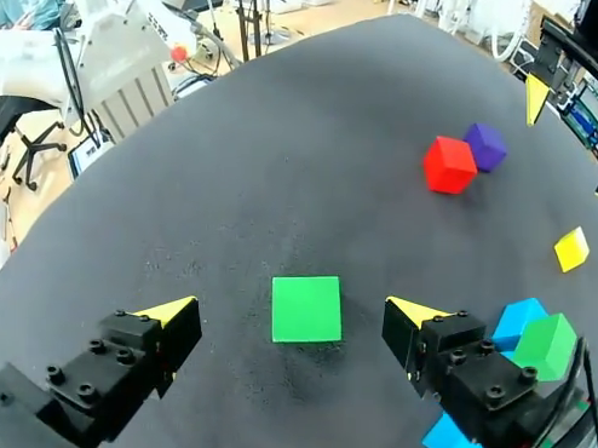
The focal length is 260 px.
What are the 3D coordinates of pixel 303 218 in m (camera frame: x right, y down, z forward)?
(0.003, -0.003, 0.160)

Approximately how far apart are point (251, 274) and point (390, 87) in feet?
0.745

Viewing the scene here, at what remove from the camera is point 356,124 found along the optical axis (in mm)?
200

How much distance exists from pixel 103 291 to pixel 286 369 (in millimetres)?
128

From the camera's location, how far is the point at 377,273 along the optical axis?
147mm

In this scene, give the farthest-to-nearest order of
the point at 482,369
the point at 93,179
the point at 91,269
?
the point at 93,179
the point at 91,269
the point at 482,369

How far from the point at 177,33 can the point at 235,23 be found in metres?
2.343

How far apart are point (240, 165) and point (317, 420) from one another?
172 millimetres

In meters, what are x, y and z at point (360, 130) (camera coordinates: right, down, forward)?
(0.050, -0.077, 0.197)

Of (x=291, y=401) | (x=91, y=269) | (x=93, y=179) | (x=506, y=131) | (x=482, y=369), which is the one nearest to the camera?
(x=482, y=369)

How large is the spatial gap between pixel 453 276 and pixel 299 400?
0.123m

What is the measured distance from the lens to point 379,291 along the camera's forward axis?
142mm

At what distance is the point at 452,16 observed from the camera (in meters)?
1.759

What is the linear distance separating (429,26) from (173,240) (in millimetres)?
579

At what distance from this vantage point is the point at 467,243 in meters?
0.157

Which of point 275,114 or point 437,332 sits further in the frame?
point 275,114

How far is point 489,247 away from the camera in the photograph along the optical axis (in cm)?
15.6

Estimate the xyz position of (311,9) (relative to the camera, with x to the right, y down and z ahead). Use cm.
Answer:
(13.9, -239.4, 210.7)

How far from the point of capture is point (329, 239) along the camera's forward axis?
155mm

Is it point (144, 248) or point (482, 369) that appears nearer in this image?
point (482, 369)

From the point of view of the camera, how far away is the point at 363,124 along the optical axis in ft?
0.656

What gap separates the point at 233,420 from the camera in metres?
0.106

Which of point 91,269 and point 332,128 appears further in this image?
point 332,128
